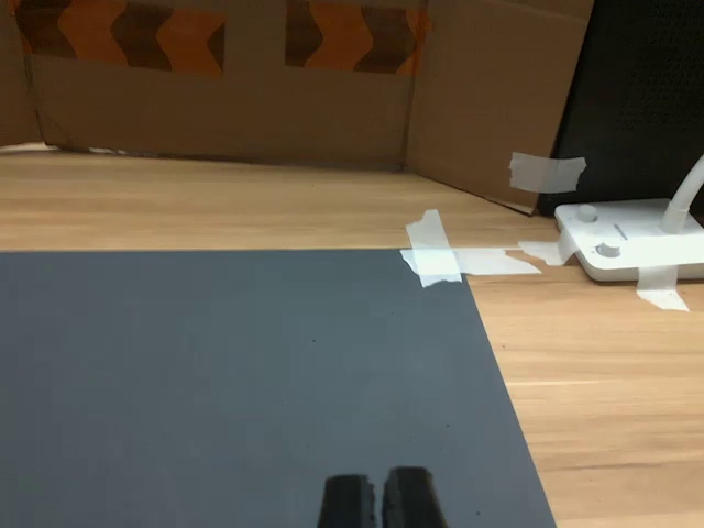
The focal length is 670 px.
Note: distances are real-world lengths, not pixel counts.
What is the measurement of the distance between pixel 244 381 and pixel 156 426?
54mm

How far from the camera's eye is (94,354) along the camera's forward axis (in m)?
0.394

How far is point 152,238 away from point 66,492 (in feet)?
0.691

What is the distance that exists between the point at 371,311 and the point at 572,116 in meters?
0.211

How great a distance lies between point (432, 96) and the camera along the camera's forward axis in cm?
54.8

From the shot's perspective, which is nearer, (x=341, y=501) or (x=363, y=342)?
(x=341, y=501)

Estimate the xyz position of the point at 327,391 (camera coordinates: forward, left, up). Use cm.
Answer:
(38.4, 1.5, -7.2)

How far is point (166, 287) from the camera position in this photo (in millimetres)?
446

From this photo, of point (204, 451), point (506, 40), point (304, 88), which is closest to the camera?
point (204, 451)

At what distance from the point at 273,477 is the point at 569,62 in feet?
1.115

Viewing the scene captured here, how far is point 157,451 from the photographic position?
1.130 feet

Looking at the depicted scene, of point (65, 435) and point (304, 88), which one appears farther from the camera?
point (304, 88)

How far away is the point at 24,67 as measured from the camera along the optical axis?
0.535m

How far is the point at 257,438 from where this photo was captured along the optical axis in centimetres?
35.5

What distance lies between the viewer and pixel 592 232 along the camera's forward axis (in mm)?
509

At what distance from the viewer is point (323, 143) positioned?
0.583 m

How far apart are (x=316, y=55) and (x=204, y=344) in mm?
256

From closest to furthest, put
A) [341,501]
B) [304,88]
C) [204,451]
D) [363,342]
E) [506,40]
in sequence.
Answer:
[341,501] → [204,451] → [363,342] → [506,40] → [304,88]

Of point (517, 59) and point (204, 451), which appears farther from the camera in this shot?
point (517, 59)

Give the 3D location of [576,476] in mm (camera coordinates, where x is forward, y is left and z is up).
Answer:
(352, -116, -111)

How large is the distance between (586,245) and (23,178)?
0.441 metres

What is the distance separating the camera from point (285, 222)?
0.517 metres

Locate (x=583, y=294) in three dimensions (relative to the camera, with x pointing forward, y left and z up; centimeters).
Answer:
(47.4, -16.2, -2.1)
